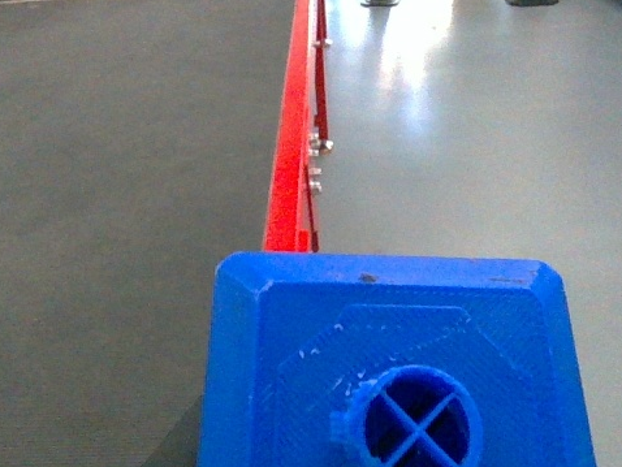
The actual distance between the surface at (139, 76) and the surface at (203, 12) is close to 13.1 in.
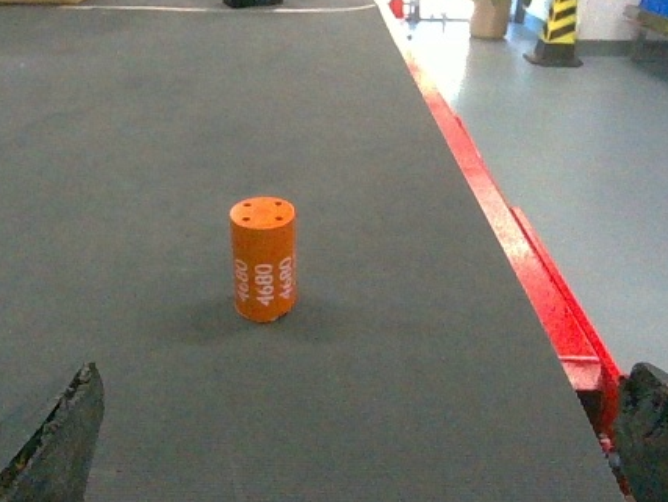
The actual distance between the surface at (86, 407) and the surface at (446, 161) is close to 25.8 in.
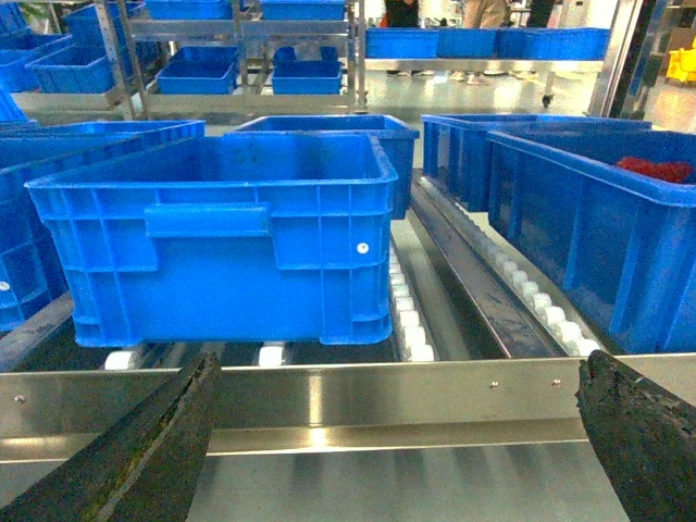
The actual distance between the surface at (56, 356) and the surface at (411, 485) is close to 20.6 in.
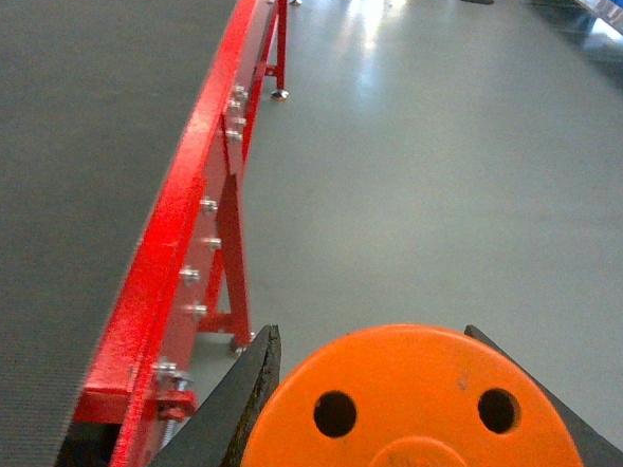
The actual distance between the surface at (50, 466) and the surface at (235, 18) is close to 26.4 in.
